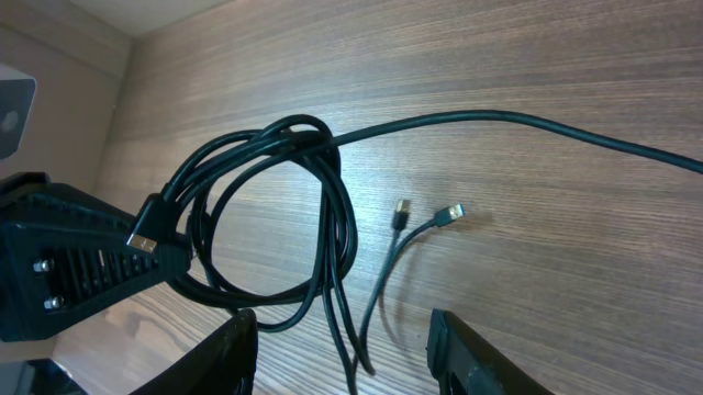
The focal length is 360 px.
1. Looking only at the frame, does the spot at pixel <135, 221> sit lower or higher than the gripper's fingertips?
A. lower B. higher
B
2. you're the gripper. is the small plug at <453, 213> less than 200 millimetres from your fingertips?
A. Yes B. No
B
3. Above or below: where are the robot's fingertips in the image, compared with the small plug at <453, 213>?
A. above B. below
B
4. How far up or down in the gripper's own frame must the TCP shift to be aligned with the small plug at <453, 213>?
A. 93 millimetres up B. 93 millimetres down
B
